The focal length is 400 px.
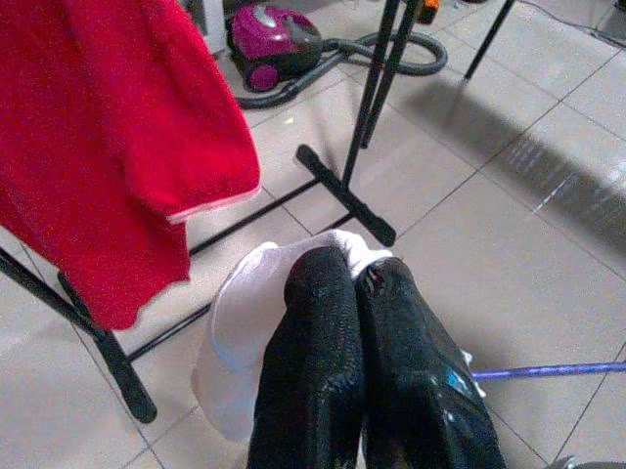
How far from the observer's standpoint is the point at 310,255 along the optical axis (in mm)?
89

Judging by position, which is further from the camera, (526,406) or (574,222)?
(574,222)

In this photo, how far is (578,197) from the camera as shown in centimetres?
117.2

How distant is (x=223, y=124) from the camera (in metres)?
0.366

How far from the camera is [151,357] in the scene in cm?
79.1

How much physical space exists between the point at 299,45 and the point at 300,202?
47.8cm

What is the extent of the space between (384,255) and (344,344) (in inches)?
1.35

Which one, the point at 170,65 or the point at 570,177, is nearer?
the point at 170,65

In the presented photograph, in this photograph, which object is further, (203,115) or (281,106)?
(281,106)

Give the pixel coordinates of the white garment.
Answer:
(245, 314)

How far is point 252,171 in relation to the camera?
40.1cm

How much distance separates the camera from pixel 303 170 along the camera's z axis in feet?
3.553

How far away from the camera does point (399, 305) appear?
71 mm

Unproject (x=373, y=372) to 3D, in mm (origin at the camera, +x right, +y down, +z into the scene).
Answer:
(9, 23, 63)

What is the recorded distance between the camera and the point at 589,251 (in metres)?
1.065

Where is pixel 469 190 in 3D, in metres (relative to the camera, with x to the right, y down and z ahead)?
(0.432, -0.119, 1.134)

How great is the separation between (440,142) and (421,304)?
1.244 m

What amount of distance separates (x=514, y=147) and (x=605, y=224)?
1.122 ft
